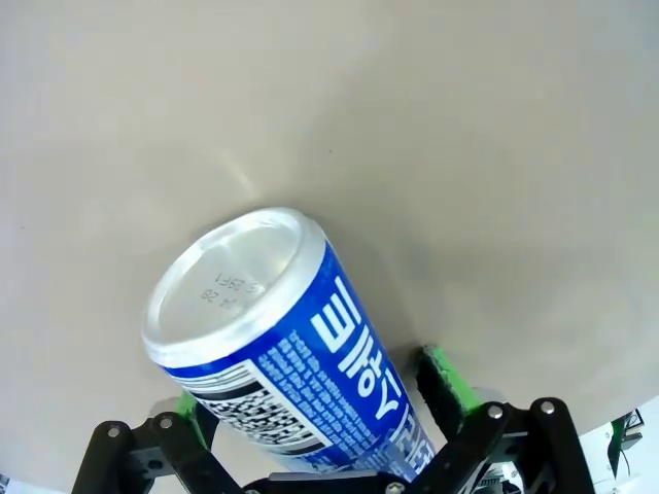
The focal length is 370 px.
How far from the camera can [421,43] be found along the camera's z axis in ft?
0.258

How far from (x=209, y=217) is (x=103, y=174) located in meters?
0.038

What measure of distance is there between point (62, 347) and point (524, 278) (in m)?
0.215

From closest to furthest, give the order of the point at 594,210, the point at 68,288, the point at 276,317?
1. the point at 276,317
2. the point at 594,210
3. the point at 68,288

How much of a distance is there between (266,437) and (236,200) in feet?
0.221

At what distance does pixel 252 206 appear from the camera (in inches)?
4.18

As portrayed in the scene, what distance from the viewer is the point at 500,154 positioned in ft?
0.311

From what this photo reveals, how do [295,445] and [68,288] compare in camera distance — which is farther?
[68,288]

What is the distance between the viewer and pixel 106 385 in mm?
170

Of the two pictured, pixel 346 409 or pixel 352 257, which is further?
pixel 352 257

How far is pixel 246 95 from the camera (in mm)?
87

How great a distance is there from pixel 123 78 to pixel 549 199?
132 millimetres

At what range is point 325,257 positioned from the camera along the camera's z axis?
0.081m

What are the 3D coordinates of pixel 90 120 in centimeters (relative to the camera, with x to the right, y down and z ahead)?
(-7.0, -4.0, 8.9)

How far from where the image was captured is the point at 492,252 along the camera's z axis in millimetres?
114

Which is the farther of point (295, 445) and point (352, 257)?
point (352, 257)

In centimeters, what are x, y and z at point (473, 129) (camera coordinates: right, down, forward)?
(4.0, -3.4, 9.1)

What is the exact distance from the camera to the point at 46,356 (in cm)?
16.0

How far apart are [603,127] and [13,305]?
0.257 m

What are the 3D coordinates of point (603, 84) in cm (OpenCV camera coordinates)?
(8.2, -5.0, 7.9)

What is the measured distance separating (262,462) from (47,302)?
0.491 feet

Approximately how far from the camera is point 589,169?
3.73 inches

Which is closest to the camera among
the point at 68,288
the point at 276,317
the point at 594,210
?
the point at 276,317
